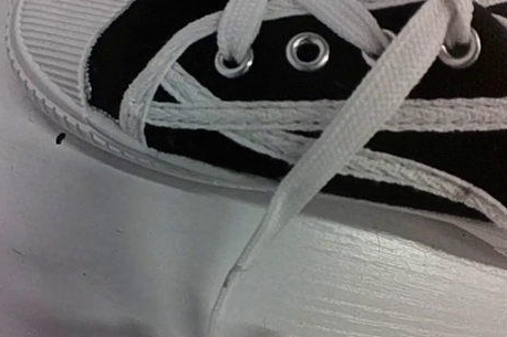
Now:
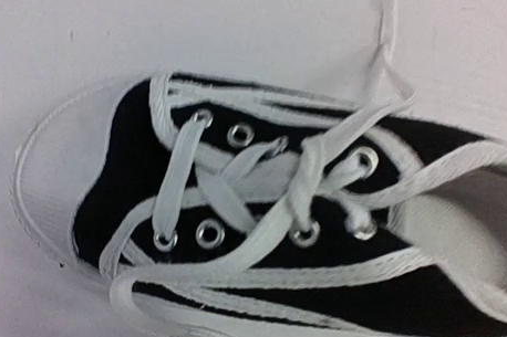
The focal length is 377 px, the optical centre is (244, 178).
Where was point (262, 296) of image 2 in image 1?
[382, 147]
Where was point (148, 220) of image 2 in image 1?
[210, 37]
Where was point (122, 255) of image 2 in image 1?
[161, 88]
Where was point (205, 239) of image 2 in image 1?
[299, 58]
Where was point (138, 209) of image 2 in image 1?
[193, 26]
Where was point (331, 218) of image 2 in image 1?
[494, 30]
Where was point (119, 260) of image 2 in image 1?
[155, 94]
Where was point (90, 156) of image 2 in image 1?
out of view
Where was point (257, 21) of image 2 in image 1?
out of view
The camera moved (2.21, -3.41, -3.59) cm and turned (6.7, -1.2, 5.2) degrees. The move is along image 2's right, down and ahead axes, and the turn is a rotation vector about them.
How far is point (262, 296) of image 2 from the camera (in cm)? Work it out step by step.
Same point in image 1: (382, 147)
Lens distortion: too large to triangulate
Depth by eye ~ 10.2 cm
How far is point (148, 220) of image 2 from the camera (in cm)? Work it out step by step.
Same point in image 1: (210, 37)
Lens distortion: too large to triangulate
Depth by eye ~ 11.7 cm
